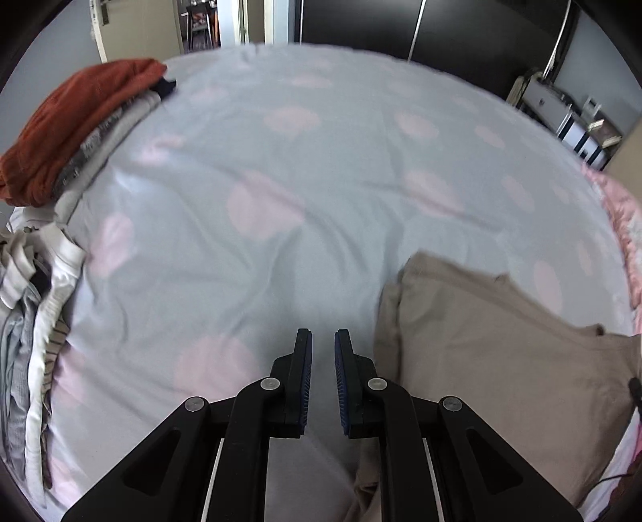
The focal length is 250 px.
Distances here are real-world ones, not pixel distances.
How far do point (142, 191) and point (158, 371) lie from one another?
191 millimetres

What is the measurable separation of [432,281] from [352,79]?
0.406 metres

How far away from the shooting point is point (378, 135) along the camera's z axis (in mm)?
265

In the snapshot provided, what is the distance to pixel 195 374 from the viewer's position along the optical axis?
13.9cm

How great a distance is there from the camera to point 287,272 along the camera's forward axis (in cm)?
17.6

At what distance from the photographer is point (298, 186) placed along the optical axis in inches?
8.45

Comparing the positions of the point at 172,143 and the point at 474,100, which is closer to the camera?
the point at 172,143

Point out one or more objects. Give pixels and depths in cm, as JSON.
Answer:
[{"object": "bedsheet", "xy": [280, 161], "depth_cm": 23.0}]

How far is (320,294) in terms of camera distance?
17.0 cm

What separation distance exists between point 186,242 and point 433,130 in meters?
0.346

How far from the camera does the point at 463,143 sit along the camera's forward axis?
0.283 m

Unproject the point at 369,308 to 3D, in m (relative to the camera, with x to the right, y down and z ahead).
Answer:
(0.035, 0.028, 0.168)

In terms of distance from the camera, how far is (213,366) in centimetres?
14.3

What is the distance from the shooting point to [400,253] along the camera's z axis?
0.190m

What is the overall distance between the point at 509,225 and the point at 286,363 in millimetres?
278

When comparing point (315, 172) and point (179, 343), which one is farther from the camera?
point (315, 172)

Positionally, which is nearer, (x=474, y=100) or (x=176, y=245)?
(x=176, y=245)

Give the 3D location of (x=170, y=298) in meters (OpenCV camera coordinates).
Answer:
(-0.113, 0.022, 0.161)
